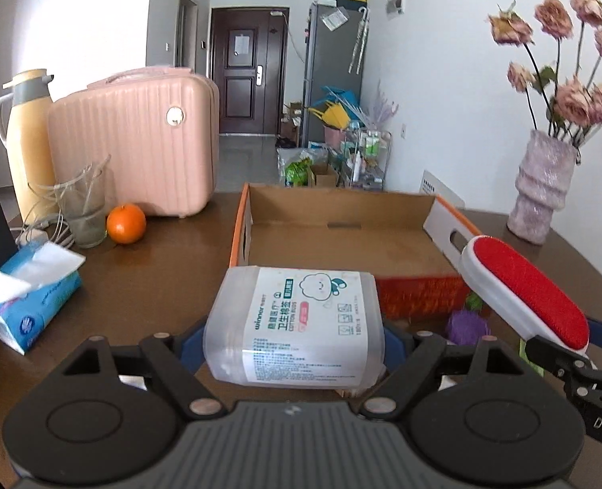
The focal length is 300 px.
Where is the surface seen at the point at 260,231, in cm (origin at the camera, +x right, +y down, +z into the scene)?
(-6.4, -2.0, 46.9)

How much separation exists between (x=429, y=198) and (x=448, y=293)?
0.244 meters

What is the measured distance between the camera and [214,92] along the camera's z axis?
448 millimetres

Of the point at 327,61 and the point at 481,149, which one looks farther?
the point at 327,61

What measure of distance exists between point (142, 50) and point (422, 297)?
9.305 feet

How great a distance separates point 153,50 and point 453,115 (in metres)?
2.569

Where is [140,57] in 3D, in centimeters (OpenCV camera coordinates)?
(-140.1, -164.7, 196.4)

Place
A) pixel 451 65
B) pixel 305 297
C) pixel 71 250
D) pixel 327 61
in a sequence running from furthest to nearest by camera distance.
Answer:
1. pixel 327 61
2. pixel 451 65
3. pixel 71 250
4. pixel 305 297

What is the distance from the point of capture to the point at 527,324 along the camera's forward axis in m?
0.155

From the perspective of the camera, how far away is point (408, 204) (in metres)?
0.495

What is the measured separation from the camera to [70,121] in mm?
349

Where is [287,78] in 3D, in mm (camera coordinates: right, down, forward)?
(-196, -2584, 4136)

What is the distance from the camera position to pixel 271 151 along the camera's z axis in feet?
12.585

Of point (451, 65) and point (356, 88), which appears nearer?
point (451, 65)

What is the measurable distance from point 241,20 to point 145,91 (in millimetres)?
4590

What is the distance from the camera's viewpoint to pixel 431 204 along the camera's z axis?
0.499m

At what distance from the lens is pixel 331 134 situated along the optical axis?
262.8cm

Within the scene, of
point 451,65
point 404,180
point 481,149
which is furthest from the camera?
point 404,180

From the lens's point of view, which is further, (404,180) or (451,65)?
(404,180)

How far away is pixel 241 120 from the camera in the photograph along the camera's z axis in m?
4.460

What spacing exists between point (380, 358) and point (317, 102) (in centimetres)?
299.1

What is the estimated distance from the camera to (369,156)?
193.1 cm

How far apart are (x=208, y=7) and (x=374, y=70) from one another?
123.60 inches
